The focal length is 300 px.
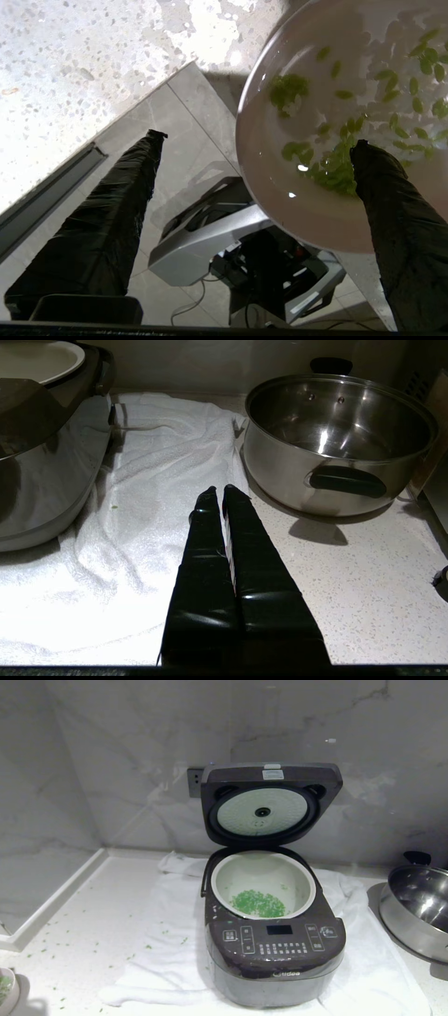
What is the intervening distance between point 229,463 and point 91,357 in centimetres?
25.9

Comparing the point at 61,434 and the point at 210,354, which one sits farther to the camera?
the point at 210,354

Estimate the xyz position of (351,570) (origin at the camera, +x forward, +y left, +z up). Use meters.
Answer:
(0.389, -0.157, -0.079)

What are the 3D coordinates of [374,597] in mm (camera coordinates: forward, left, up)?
(365, -174, -105)

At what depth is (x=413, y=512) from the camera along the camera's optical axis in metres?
0.465

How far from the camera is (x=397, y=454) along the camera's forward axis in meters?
0.474

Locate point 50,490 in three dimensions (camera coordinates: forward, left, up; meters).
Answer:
(0.303, 0.183, 0.018)

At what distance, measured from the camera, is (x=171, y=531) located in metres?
0.398

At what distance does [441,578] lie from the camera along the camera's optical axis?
0.374 meters

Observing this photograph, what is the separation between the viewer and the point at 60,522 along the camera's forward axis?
1.096 feet

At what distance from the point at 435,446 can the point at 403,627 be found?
262 mm

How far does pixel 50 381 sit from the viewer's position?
327mm

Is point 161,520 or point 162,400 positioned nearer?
point 161,520

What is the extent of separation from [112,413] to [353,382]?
1.321 ft

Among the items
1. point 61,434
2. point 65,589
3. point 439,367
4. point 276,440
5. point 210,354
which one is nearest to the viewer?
point 61,434

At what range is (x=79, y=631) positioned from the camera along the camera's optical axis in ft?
0.973

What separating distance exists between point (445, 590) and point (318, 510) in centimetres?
16.6

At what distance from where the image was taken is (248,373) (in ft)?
2.017

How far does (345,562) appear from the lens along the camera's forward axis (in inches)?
15.63

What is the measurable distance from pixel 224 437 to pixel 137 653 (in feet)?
1.214

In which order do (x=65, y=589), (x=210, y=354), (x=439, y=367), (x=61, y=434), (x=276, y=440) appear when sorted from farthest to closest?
(x=210, y=354) > (x=439, y=367) > (x=276, y=440) > (x=65, y=589) > (x=61, y=434)

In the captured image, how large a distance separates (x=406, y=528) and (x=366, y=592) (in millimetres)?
137
